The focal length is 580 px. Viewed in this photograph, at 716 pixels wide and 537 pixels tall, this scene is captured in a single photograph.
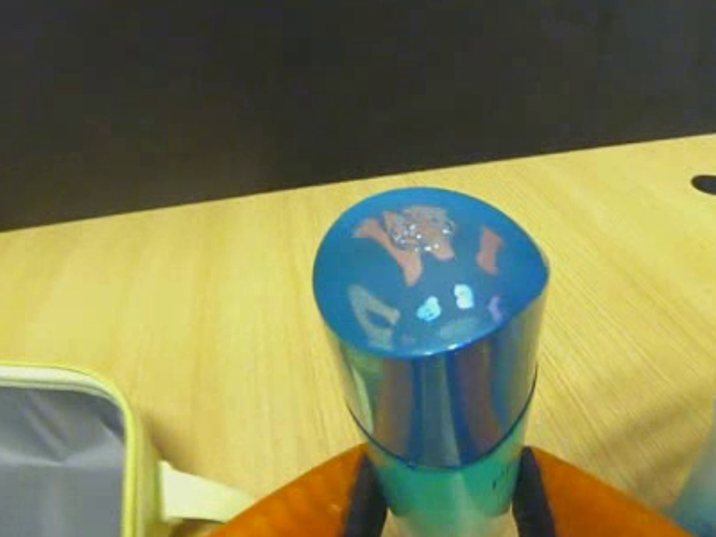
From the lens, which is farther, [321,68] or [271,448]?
[321,68]

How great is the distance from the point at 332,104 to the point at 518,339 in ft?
1.651

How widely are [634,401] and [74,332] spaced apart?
1.385 feet

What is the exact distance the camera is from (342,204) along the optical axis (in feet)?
1.873

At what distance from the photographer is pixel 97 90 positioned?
0.485 metres

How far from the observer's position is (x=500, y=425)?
94 millimetres

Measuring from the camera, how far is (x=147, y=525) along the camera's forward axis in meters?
0.215

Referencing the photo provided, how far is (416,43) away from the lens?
0.504 metres

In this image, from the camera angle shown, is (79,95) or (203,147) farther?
(203,147)

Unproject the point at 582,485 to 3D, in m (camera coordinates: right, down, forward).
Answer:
(0.051, 0.061, 0.120)

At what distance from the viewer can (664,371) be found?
1.044ft

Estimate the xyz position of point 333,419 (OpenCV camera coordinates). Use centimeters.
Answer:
(-1.7, 10.3, 33.2)

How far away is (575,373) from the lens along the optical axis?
0.333 meters

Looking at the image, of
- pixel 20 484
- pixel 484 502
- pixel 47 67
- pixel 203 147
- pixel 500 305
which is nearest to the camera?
pixel 500 305

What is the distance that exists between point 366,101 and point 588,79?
25.1cm

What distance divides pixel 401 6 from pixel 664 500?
492mm

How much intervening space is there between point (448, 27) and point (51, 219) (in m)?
0.492

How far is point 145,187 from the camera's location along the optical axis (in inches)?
22.83

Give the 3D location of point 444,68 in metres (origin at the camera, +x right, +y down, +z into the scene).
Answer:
(0.083, -0.225, 0.528)

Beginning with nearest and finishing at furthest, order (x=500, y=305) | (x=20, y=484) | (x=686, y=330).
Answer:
(x=500, y=305) < (x=20, y=484) < (x=686, y=330)

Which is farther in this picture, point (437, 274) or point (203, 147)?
point (203, 147)

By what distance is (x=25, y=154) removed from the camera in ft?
1.698

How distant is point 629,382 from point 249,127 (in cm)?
43.2
